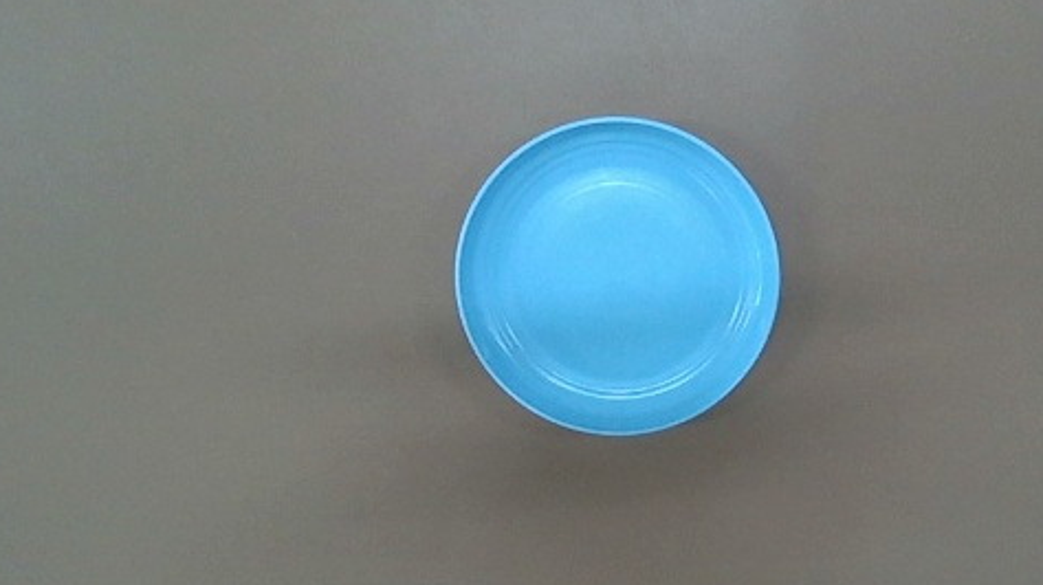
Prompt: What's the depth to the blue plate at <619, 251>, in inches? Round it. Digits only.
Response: 21

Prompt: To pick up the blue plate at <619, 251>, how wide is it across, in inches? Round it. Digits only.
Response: 8

